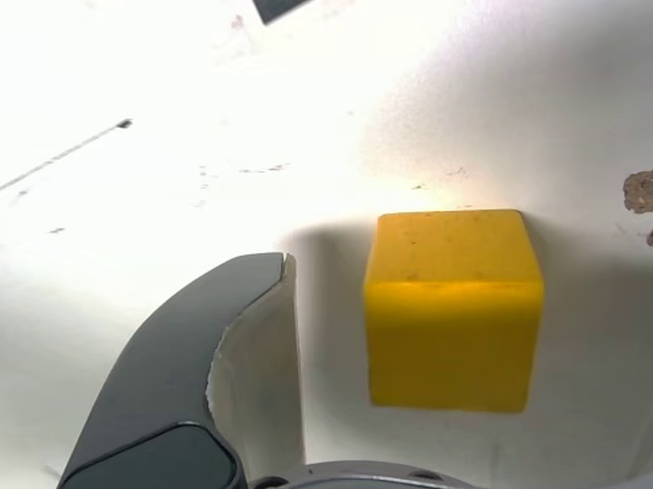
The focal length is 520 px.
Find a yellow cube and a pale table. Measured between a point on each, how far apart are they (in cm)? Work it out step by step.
Yellow cube: at (451, 314), depth: about 10.6 cm
Pale table: at (15, 344), depth: about 22.6 cm
Difference in the image plane: about 15.5 cm
Depth difference = 22.6 - 10.6 = 12.0 cm
Total distance = sqrt(difference in the image plane^2 + depth difference^2) = sqrt(15.5^2 + 12.0^2) = 19.6 cm
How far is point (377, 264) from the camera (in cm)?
11.8
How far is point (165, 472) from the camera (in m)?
0.068
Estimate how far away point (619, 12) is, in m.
0.114
